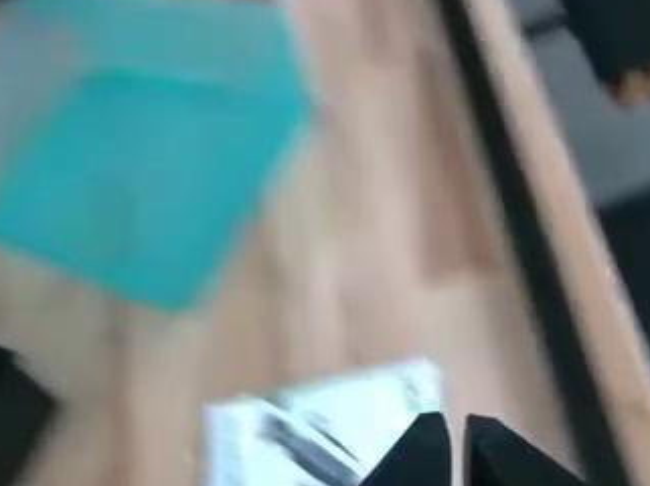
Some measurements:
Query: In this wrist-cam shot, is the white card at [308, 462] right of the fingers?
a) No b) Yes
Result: a
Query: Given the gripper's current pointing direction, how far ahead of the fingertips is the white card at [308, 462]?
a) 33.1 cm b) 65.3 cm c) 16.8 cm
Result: c
